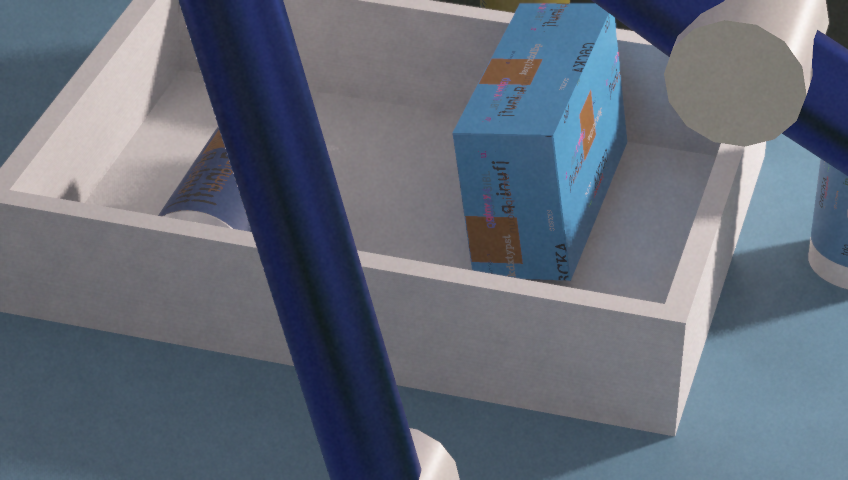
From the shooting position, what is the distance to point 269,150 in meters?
1.04

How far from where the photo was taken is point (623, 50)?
1.60 m

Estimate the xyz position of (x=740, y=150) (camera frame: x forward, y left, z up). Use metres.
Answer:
(1.489, -0.183, 0.052)

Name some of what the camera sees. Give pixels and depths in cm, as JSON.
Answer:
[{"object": "box", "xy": [541, 141], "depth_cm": 143.9}]

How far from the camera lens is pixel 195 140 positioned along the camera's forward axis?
1.62 m

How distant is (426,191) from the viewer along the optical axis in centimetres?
157.9

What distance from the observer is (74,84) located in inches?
60.44

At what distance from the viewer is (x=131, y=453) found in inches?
53.68

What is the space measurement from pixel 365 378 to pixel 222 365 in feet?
1.14

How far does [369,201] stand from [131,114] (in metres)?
0.17

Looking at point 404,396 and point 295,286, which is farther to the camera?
point 404,396

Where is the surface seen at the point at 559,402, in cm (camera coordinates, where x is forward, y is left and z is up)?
(139.5, -7.3, -8.8)

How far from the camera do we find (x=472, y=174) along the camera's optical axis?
1.46m

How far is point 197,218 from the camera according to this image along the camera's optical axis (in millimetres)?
1432

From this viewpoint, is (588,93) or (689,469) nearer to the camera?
(689,469)

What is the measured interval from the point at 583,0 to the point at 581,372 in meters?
0.72

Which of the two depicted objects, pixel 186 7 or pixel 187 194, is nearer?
pixel 186 7

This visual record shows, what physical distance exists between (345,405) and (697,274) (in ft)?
1.12
